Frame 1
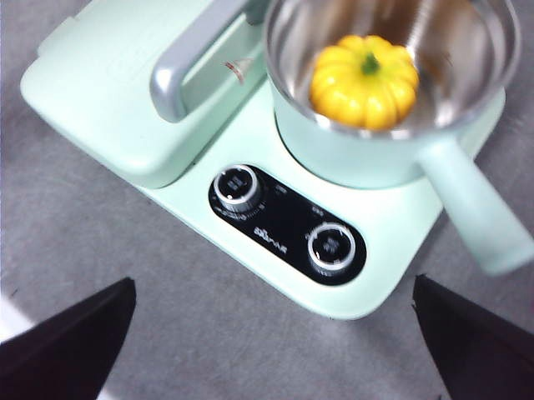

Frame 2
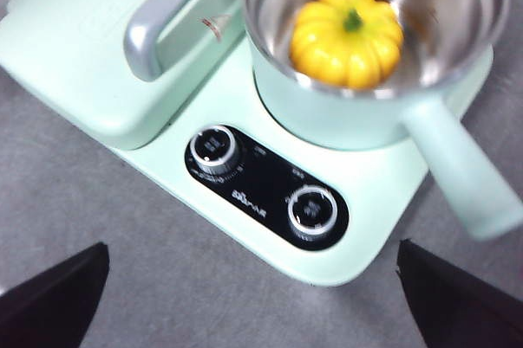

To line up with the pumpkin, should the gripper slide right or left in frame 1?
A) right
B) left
A)
